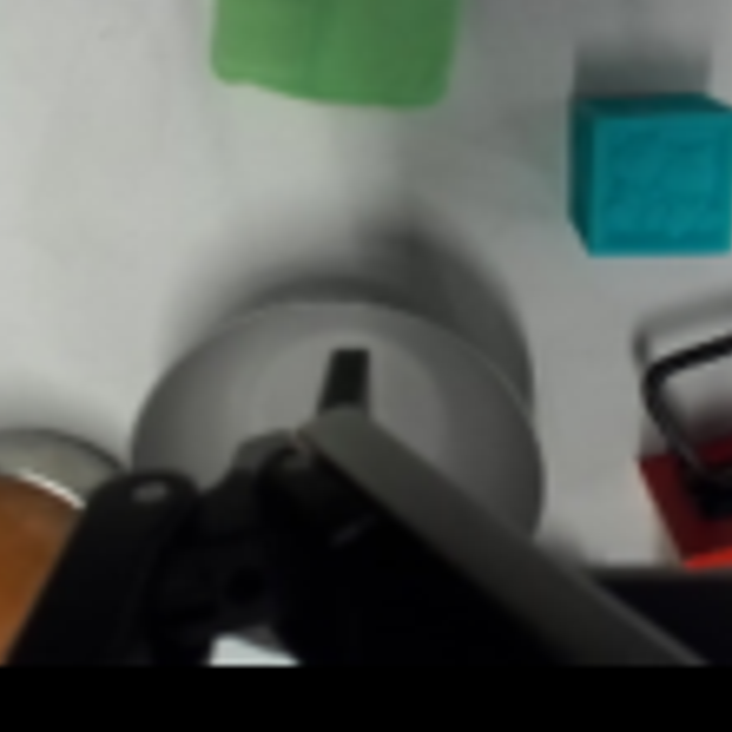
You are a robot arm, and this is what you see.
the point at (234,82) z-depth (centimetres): 31.6
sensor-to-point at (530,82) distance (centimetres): 31.9
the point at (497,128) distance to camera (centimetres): 32.8
